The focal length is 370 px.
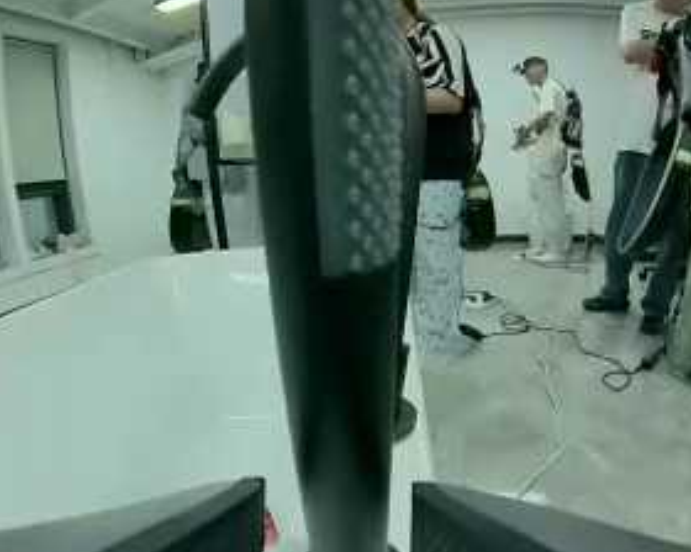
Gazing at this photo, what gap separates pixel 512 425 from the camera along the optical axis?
3.313 feet

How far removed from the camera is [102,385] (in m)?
0.72

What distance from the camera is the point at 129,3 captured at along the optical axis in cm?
292.0

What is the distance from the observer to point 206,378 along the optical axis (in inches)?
38.97

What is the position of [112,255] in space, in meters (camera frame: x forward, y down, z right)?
(3.607, -0.254, -2.484)

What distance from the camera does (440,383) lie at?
4.243 ft

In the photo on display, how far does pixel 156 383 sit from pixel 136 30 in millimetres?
4432

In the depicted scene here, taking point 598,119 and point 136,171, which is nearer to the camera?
point 598,119

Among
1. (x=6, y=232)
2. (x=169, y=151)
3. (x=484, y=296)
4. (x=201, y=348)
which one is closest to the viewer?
(x=201, y=348)

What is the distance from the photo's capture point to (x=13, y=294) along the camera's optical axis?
2555mm

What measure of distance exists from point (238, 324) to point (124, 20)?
4.20m

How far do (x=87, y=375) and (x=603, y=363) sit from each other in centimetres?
167.1

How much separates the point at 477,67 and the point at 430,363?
3.33 metres

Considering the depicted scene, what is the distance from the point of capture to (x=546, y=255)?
2.93 m

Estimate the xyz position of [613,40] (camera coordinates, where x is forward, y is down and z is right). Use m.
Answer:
(2.991, -2.436, 2.691)

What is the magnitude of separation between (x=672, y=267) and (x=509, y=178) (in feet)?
8.01

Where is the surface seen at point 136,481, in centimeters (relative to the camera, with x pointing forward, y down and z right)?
(72.6, 47.5, -49.0)

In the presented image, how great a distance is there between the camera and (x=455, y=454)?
3.032ft

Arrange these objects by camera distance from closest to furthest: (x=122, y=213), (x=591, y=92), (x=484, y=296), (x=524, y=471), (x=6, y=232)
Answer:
(x=524, y=471)
(x=484, y=296)
(x=6, y=232)
(x=591, y=92)
(x=122, y=213)

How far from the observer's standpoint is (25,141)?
108.22 inches

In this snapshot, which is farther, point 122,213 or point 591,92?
point 122,213

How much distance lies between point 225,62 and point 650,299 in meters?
1.97

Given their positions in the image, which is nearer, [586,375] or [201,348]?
[201,348]
